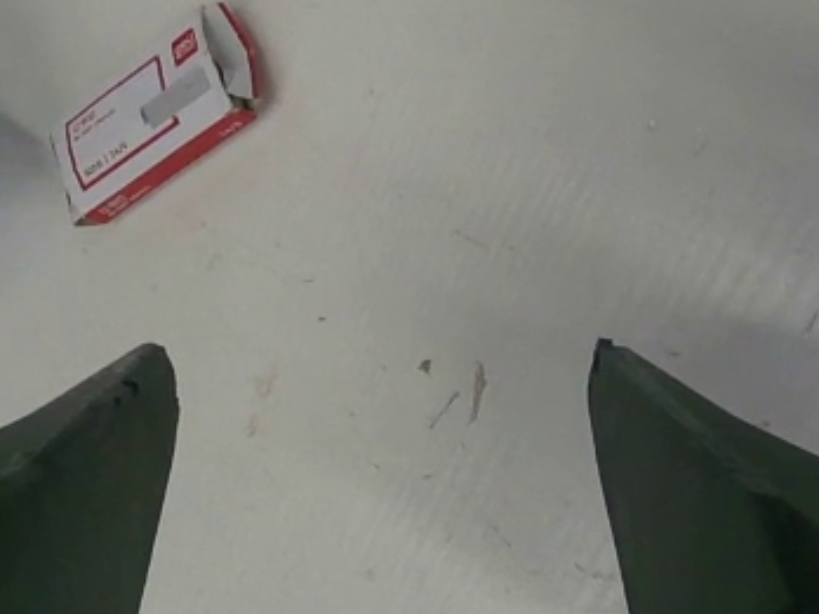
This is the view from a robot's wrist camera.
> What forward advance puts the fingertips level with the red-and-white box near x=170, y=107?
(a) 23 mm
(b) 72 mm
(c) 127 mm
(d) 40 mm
(c) 127 mm
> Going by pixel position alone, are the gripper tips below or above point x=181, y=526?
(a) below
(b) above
(b) above
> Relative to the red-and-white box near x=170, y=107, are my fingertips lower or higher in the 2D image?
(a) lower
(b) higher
(a) lower
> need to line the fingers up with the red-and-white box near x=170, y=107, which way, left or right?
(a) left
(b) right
(a) left
